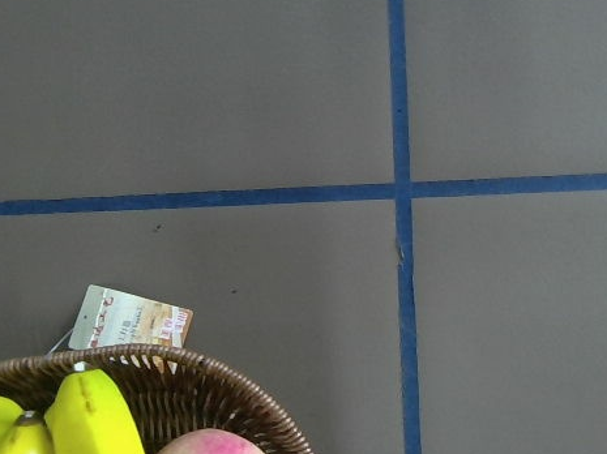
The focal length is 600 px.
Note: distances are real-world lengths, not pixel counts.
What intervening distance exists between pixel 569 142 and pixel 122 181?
28.4 centimetres

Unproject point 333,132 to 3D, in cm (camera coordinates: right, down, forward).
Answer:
(1.9, -6.0, 38.2)

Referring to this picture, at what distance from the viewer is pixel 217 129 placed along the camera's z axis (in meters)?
0.39

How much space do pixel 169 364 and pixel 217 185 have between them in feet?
0.38

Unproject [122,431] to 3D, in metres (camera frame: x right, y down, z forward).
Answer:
(-0.091, 0.103, 0.307)

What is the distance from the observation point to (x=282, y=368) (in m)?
0.38

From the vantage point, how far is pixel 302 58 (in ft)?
1.27

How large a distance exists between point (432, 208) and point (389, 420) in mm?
135

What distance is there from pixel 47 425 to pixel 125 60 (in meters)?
0.23

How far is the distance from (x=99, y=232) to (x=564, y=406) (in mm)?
312

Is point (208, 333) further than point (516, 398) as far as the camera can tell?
Yes

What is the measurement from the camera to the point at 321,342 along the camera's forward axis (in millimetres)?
379

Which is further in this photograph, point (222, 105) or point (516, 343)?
point (222, 105)

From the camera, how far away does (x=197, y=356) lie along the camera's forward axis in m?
0.34

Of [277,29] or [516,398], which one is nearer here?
[516,398]

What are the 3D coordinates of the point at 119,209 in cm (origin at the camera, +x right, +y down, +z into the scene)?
(-12.0, -1.2, 40.0)

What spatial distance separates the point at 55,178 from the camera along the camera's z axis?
40.6cm

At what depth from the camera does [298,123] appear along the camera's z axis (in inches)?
15.17

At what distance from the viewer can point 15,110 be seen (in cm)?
41.2

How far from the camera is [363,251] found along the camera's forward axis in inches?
14.86

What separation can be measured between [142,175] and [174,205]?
2.9 centimetres
